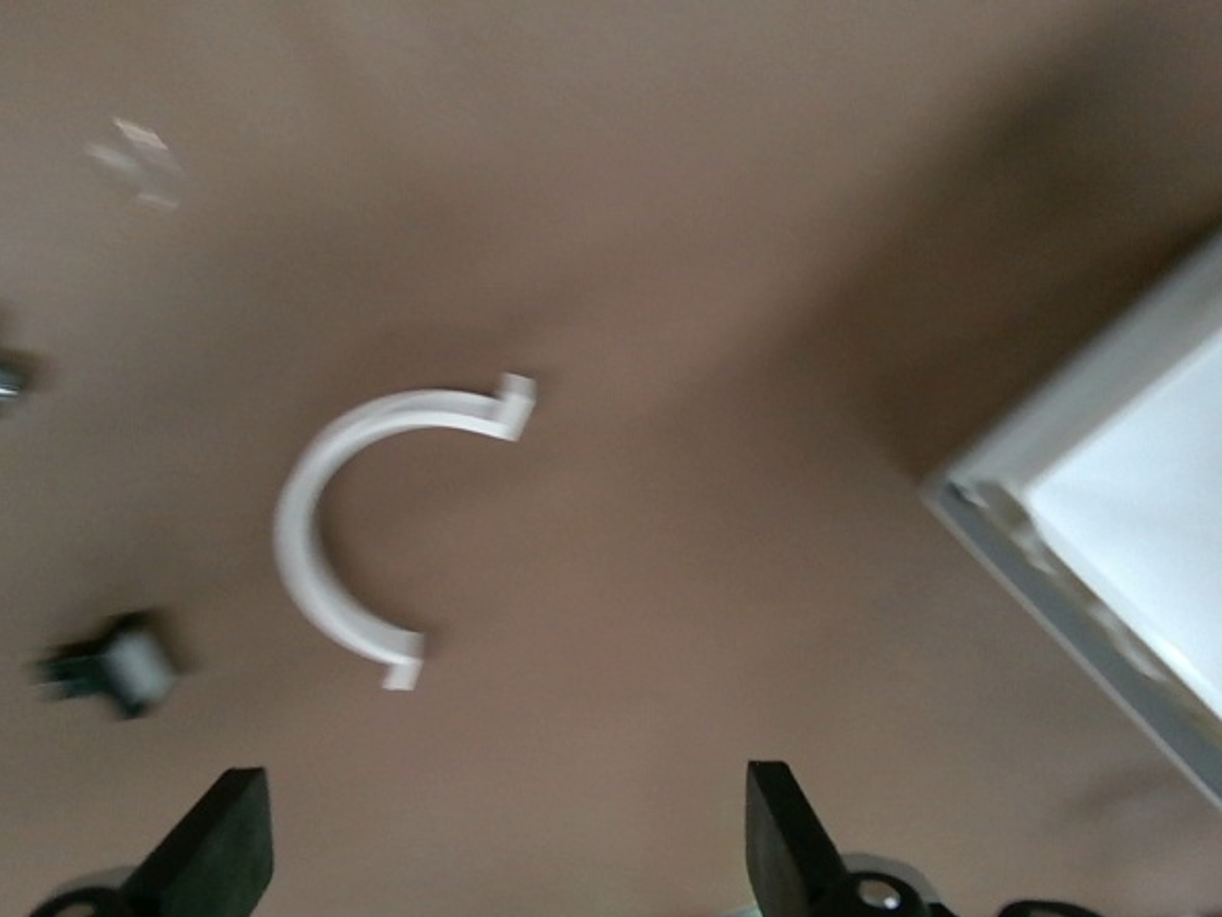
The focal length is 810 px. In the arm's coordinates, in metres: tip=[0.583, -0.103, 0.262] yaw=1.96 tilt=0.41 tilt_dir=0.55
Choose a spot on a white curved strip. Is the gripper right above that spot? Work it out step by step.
White curved strip: at (499, 414)
Where the gripper would land: (500, 346)
Gap right in the picture ≈ -0.002 m
Gap up in the picture ≈ -0.029 m
Picture right, in the arm's axes = (cos(yaw), sin(yaw)) = (cos(1.96), sin(1.96)) = (-0.379, 0.925)
Picture up, in the arm's axes = (-sin(yaw), cos(yaw)) = (-0.925, -0.379)
Move = gap right * picture right + gap up * picture up = -0.002 * (-0.379, 0.925) + (-0.029) * (-0.925, -0.379) = (0.028, 0.009) m
New position = tip + move = (0.583, -0.103) + (0.028, 0.009) = (0.611, -0.094) m
Length of the move = sqrt(0.028^2 + 0.009^2) = 0.029 m
Lined up (within 0.02 m)? 0.029 >= 0.02, so no
